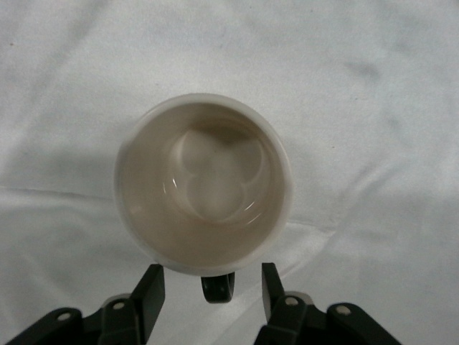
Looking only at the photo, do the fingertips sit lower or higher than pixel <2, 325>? In the photo, the fingertips appear higher than pixel <2, 325>.
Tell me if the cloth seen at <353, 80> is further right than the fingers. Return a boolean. True
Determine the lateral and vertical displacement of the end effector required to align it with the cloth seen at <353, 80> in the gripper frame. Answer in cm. Move 10.5 cm to the right and 12.5 cm up.
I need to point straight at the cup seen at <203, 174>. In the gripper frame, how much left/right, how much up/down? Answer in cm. To center the cup seen at <203, 174> on the tool axis, the gripper moves 1.0 cm to the left and 5.3 cm up.
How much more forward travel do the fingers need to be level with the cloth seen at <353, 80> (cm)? Something like 6.2 cm.
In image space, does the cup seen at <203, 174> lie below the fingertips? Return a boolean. False.
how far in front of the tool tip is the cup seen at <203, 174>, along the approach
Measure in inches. About 2.1 in.
